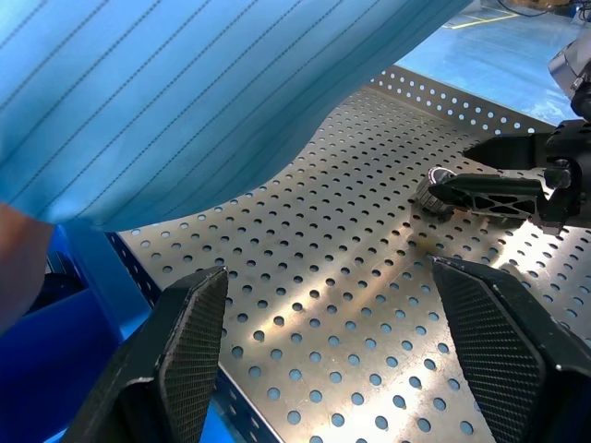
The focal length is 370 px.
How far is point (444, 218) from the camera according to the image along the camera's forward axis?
0.305 m

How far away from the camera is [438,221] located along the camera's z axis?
303 millimetres

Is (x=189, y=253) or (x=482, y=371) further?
(x=189, y=253)

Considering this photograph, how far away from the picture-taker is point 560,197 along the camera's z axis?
0.218 metres

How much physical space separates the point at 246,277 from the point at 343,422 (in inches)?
4.05

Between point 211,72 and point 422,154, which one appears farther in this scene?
point 422,154

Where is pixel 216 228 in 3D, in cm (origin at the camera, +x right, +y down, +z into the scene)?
(-5.8, 0.5, 26.9)

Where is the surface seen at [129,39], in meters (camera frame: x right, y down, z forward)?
(-0.039, -0.043, 0.085)

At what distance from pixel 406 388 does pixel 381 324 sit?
3.9 centimetres

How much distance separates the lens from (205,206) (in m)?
0.133

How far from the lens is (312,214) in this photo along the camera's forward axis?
0.954 ft

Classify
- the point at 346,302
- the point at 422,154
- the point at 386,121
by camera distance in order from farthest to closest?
the point at 386,121, the point at 422,154, the point at 346,302

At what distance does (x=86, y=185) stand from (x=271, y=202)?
0.197 metres

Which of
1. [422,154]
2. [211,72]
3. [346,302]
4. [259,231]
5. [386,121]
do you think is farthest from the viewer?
[386,121]

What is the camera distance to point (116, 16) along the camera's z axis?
0.081m

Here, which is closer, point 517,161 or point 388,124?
point 517,161

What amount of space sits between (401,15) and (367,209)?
0.205 m

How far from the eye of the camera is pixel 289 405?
7.03 inches

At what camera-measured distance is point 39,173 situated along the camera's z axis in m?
0.097

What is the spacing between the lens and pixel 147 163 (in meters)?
0.105

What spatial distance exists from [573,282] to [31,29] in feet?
1.109

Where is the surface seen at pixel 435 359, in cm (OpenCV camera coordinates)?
(8.0, 7.9, 20.7)

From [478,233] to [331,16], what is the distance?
0.827 feet
